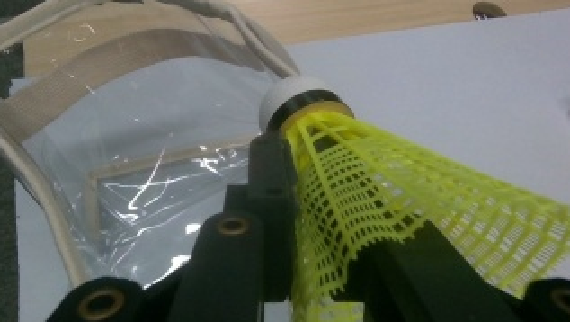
What depth does the camera see the spot at [198, 189] at? Reply in plain English.
The spot at [198, 189] lies at roughly 32.3 cm from the camera.
How far does the camera sit from the spot at [218, 38]? Reply in plain English.
Measured from the camera, the spot at [218, 38] is 21.9 cm away.
Tell me if the spot at [234, 218] is nearer to the camera than 10 cm.
yes
Tell me how far it is between the spot at [218, 38] and the spot at [448, 71]. Reply in plain English.
As the crow flies, the spot at [218, 38] to the spot at [448, 71] is 30.3 cm.
Need to know if the spot at [448, 71] is further from the camera than the spot at [40, 62].
yes
